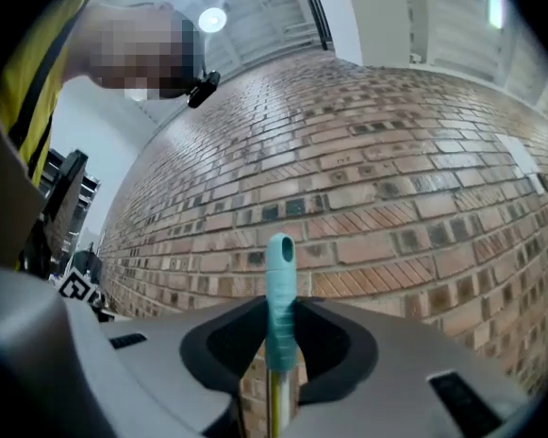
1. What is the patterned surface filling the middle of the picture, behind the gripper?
A brick-patterned surface
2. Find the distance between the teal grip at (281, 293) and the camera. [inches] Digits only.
3.9
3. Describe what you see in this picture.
A gripper with black fingertips holds an upright stick with a teal handle that has a hole near its end. Behind it is a surface with a brick pattern in brown and tan tones. A person in a yellow and black top is at the upper left, and bright lights show overhead.
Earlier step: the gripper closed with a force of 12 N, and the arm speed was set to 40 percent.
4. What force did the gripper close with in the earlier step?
The gripper closed with a force of 12 N.
